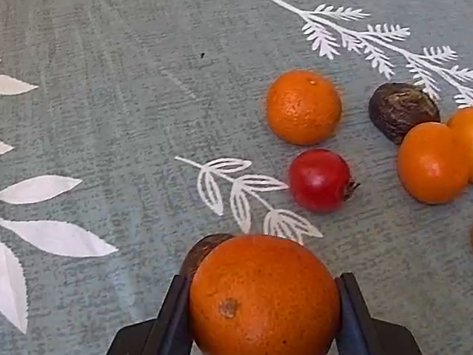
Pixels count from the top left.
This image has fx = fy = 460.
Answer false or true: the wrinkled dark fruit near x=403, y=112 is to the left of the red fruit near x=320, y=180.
False
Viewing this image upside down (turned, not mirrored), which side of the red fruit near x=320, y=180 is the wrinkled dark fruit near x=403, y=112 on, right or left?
Left
